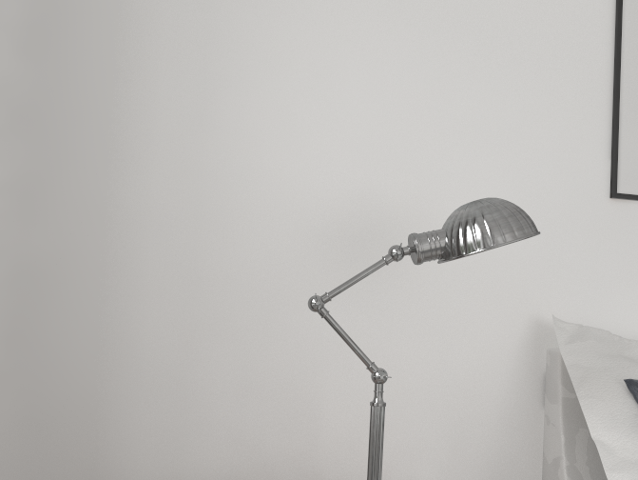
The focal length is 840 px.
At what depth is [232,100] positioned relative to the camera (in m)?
2.21

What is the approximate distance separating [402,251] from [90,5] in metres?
1.05

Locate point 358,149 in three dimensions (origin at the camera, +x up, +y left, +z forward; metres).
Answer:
(0.24, -0.11, 2.27)

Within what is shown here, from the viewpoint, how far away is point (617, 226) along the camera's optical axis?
7.94 ft

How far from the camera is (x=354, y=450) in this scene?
221 centimetres

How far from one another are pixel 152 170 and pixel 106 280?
0.30m

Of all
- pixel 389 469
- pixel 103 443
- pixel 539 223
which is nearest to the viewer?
pixel 103 443

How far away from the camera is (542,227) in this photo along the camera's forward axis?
2.37m

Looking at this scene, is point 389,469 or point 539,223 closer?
point 389,469

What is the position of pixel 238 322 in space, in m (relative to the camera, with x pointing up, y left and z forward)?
(-0.21, 0.21, 2.17)

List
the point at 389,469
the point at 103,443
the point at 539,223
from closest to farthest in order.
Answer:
the point at 103,443
the point at 389,469
the point at 539,223

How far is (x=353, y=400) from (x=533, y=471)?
558mm

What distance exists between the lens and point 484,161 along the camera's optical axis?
2.35m

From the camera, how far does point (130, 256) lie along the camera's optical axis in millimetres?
2128

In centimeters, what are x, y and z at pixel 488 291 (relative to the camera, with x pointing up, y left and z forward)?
(-14, -47, 232)

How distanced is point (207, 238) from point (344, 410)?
57cm

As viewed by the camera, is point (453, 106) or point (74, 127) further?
point (453, 106)

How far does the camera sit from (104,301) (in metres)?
2.11

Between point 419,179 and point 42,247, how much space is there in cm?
99

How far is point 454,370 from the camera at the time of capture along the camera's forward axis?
2.28 meters

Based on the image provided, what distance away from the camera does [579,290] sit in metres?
2.38

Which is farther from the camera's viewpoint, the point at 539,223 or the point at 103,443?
the point at 539,223

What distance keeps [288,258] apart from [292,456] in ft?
1.68
